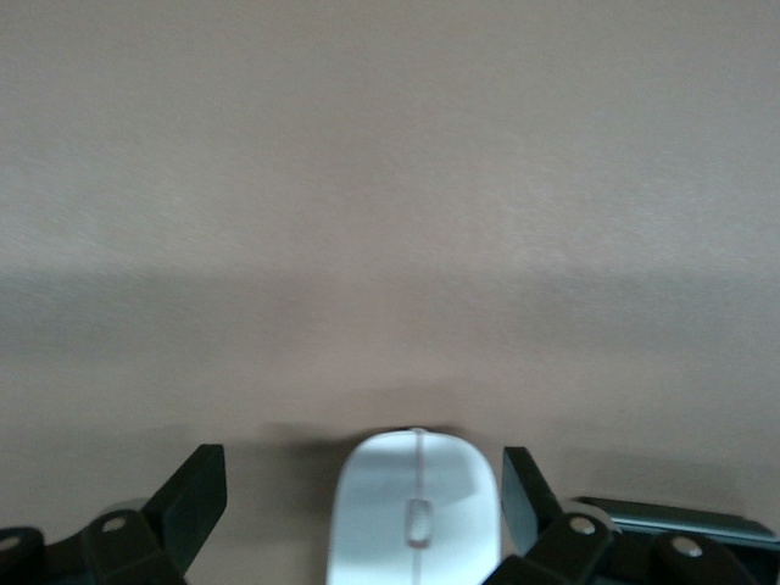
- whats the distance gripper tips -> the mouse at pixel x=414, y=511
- approx. 0.9 inches
